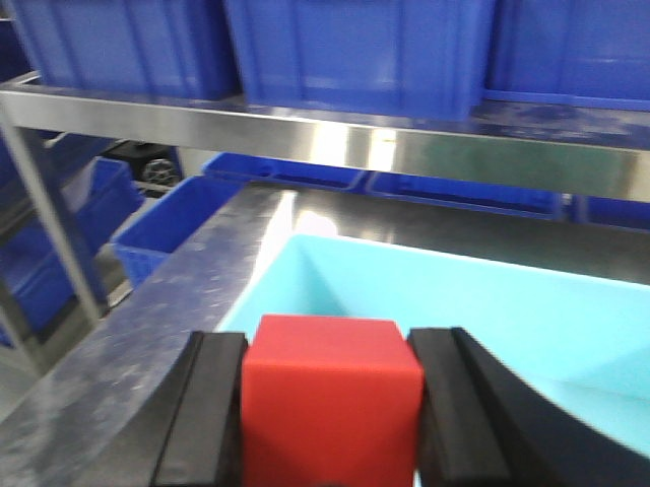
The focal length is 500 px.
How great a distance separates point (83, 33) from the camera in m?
0.75

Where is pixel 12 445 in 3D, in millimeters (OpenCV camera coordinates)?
(-239, 169, 384)

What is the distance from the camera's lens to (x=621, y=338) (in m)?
0.36

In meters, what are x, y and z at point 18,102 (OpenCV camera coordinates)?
(-0.486, -0.195, 0.800)

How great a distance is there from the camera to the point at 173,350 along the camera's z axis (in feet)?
1.51

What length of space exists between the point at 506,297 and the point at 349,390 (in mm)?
316

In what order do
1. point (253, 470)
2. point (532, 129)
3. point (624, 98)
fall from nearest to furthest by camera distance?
point (253, 470), point (532, 129), point (624, 98)

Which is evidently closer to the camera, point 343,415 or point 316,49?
point 343,415

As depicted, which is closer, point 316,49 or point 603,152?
point 603,152

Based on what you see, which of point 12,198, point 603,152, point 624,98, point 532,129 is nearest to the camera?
point 603,152

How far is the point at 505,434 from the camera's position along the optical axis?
0.08 metres

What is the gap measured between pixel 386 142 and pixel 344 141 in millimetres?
53

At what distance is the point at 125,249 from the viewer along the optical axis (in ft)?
3.37

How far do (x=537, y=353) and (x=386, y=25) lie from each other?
0.40 metres

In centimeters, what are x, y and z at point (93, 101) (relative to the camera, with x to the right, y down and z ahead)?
(-34.2, -18.3, 74.5)

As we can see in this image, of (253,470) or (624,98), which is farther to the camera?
(624,98)

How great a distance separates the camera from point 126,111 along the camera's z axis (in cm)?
73.3

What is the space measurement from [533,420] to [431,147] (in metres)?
0.53

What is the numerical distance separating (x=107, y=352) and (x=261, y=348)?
42.4 centimetres

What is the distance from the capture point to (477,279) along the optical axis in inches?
14.98

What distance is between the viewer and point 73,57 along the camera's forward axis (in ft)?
2.56

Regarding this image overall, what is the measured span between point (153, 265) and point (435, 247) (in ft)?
2.20

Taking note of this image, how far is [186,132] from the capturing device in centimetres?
71.2
